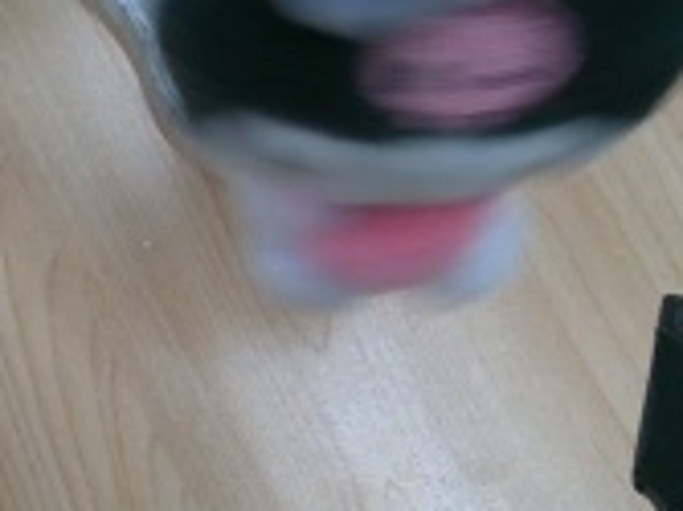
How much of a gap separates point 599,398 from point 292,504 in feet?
0.293

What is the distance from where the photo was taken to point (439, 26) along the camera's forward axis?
0.106 metres

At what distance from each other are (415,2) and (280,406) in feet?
0.486

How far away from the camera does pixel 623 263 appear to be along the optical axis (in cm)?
26.1

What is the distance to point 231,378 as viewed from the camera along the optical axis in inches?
9.08

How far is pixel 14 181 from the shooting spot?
0.224m

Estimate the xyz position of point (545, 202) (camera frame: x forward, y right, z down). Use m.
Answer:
(0.258, 0.055, -0.014)

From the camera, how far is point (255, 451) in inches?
9.03

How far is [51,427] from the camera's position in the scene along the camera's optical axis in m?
0.218

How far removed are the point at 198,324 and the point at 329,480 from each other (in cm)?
5.3

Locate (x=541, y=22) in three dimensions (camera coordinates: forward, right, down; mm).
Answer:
(107, 22, -27)

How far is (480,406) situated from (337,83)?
0.152 metres

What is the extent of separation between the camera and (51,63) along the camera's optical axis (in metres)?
0.231

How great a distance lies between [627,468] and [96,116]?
17.2 centimetres

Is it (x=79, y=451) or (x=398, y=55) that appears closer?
(x=398, y=55)

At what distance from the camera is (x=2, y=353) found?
8.56 inches

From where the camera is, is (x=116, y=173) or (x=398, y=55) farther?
(x=116, y=173)

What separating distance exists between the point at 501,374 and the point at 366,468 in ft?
0.148

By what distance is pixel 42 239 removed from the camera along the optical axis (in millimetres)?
224

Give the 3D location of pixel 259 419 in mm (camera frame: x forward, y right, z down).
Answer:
(231, -22, 43)

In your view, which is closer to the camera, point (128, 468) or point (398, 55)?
point (398, 55)
